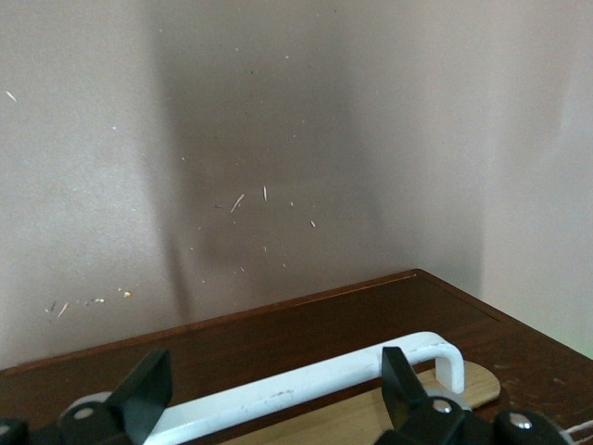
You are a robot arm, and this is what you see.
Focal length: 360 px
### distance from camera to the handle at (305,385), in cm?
15.2 centimetres

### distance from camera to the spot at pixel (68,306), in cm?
25.2 centimetres

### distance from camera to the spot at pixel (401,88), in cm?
29.8 centimetres

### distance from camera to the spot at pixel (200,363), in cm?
23.0 centimetres

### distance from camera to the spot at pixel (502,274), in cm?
38.2 centimetres

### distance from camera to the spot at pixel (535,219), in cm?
37.9 centimetres

